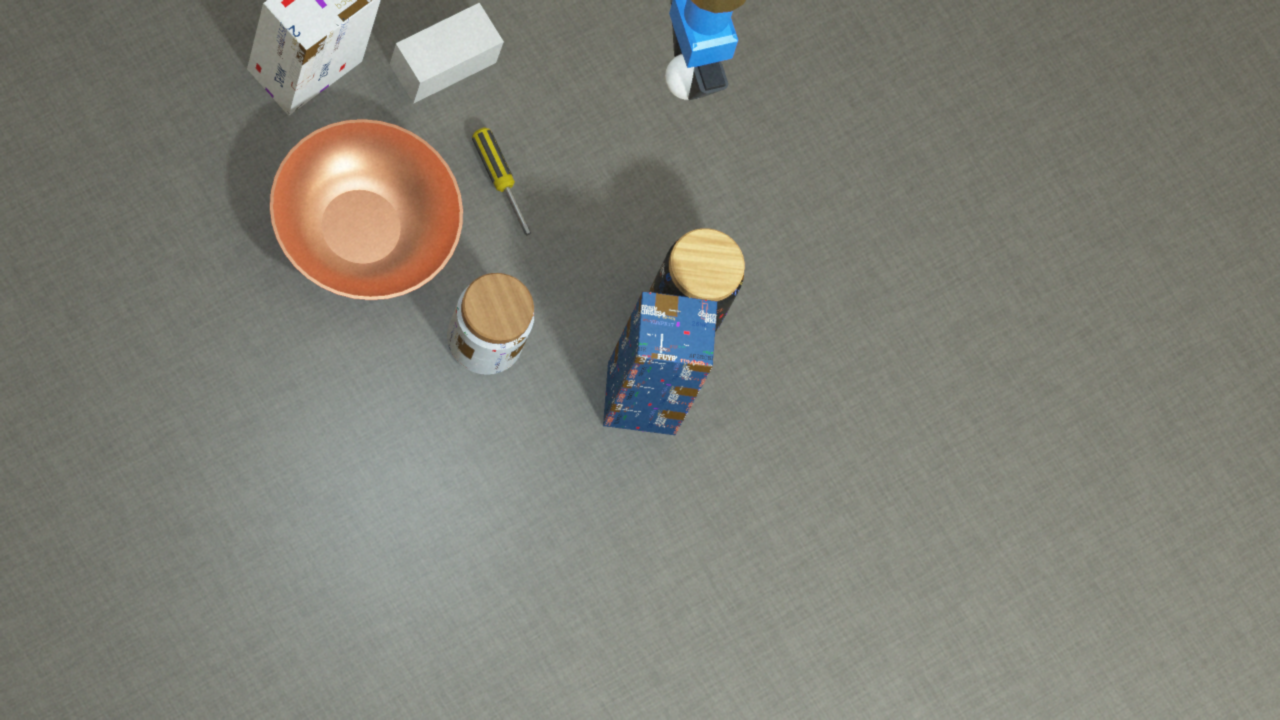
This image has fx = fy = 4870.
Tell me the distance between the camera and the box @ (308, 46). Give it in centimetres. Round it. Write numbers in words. Four hundred sixty-four centimetres
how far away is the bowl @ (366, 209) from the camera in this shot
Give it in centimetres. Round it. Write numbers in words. Four hundred seventy-seven centimetres
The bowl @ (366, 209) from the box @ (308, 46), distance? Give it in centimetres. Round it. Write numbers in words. Twenty centimetres
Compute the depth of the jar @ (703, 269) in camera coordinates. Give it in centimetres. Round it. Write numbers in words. Four hundred sixty-eight centimetres
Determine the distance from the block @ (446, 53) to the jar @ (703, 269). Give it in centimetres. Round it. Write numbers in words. Thirty-five centimetres
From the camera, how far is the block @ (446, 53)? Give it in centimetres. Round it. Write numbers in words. Four hundred seventy-nine centimetres
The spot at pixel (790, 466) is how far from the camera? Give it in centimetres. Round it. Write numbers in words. Four hundred seventy-five centimetres
